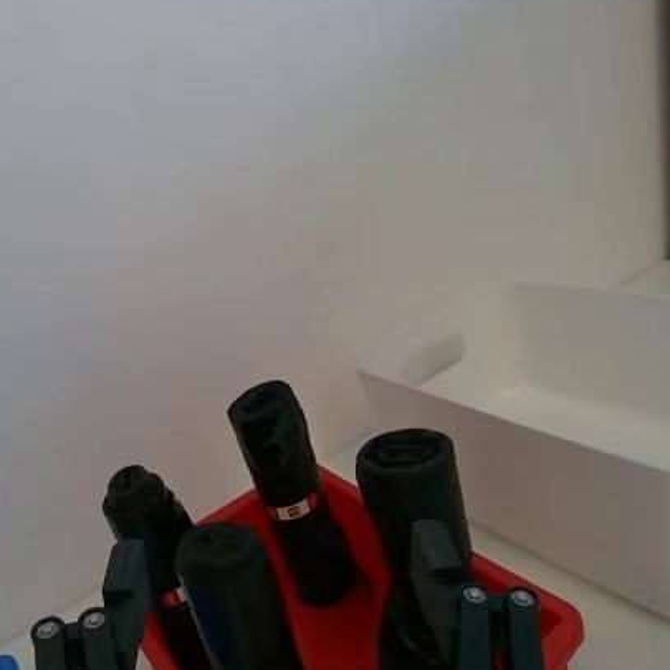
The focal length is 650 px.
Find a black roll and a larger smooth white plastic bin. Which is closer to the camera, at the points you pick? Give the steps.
Black roll: at (267, 417), depth ≈ 39.2 cm
Larger smooth white plastic bin: at (611, 417), depth ≈ 55.0 cm
Compare the depths: 39.2 < 55.0
Closer to the camera: black roll
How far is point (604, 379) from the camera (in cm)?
55.1
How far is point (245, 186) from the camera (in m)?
0.55
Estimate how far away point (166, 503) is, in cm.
36.2
